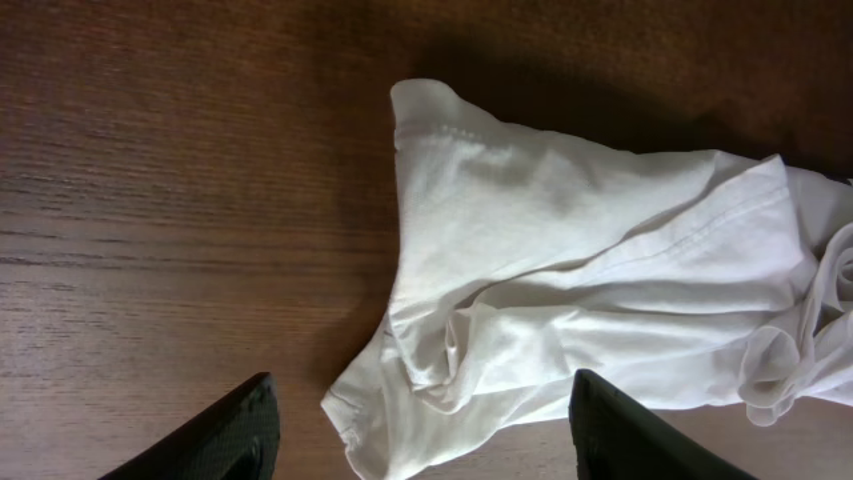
How far do the arm's fingertips sit from the white cloth at (615, 262)?
(A) 1.4 centimetres
(B) 2.9 centimetres
(C) 5.8 centimetres
(D) 11.8 centimetres
Answer: D
